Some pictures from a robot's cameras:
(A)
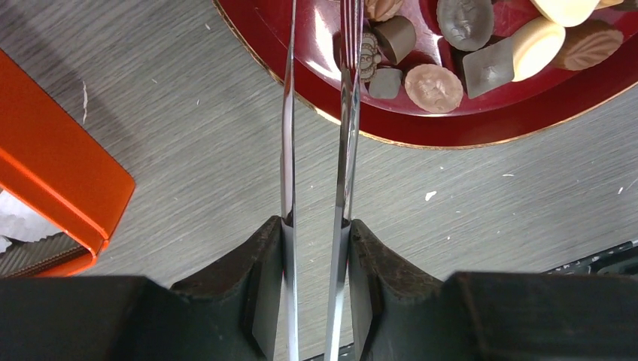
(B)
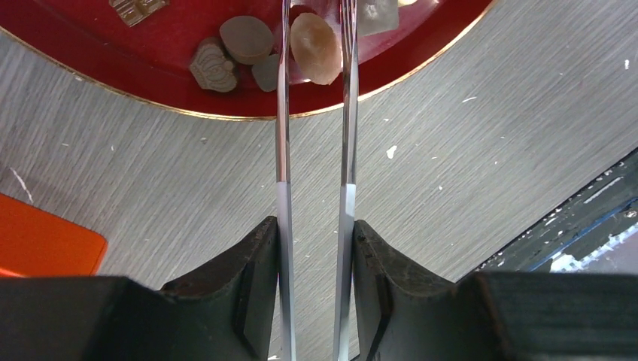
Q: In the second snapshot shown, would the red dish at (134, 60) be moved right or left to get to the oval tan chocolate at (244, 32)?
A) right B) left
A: A) right
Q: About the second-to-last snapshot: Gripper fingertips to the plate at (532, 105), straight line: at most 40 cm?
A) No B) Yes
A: B) Yes
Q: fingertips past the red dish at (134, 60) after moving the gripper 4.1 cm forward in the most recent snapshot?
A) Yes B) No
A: B) No
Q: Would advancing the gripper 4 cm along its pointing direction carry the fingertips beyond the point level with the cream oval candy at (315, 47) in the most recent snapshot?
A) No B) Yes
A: A) No
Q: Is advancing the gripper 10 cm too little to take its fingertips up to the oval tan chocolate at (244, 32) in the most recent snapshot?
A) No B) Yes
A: A) No
